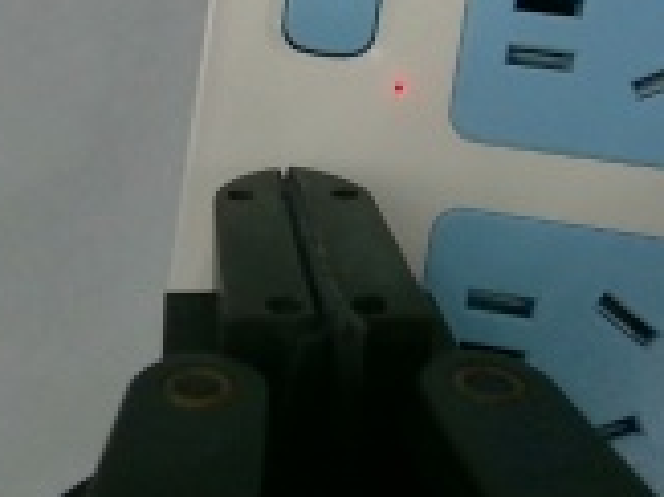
<question>Depth-wise, which is further back, the spot at pixel (x=613, y=291) or the spot at pixel (x=112, y=34)? Return JSON.</question>
<answer>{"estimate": "spot at pixel (x=112, y=34)"}</answer>
<question>Depth-wise, which is further back, the spot at pixel (x=148, y=389) or the spot at pixel (x=59, y=222)? Return JSON.</question>
<answer>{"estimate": "spot at pixel (x=59, y=222)"}</answer>
<question>Depth-wise, which is further back, the spot at pixel (x=2, y=323) or the spot at pixel (x=494, y=344)? Return JSON.</question>
<answer>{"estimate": "spot at pixel (x=2, y=323)"}</answer>
<question>depth of the spot at pixel (x=107, y=26)
Give it in centimetres. Return JSON.</question>
<answer>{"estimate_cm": 14.0}</answer>
